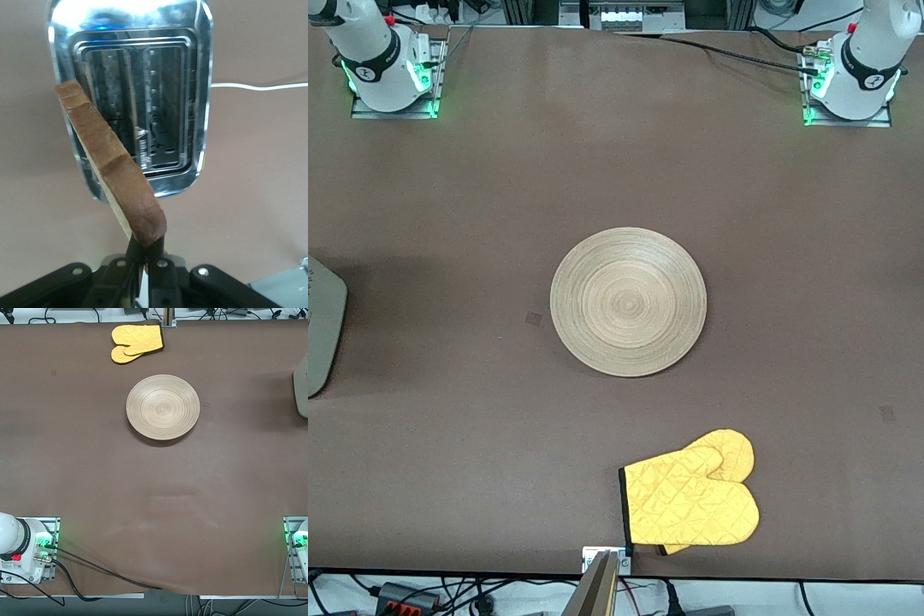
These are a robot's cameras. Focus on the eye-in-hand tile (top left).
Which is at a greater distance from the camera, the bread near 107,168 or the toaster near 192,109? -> the toaster
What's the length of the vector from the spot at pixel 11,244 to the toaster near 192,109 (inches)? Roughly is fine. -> 21 inches
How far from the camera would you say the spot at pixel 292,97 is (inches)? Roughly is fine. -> 19 inches
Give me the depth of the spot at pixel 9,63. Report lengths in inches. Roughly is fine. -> 15 inches
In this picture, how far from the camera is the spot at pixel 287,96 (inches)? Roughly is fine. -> 19 inches
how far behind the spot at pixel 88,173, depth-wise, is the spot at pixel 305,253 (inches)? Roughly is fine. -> 21 inches
